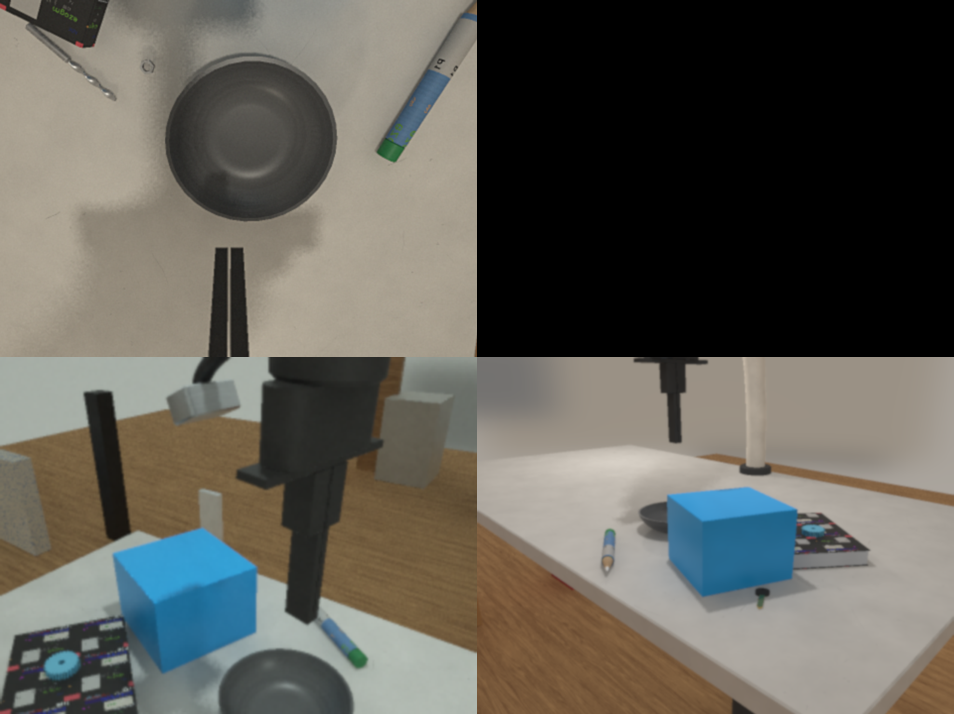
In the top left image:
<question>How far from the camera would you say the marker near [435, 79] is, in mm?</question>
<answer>About 257 millimeters.</answer>
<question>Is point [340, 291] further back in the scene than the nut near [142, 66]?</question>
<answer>Yes.</answer>
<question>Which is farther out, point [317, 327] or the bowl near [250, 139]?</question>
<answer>Point [317, 327].</answer>
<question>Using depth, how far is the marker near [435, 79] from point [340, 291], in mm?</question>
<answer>About 215 millimeters.</answer>
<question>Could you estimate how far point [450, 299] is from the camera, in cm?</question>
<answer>About 35.8 centimeters.</answer>
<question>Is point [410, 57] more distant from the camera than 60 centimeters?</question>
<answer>No.</answer>
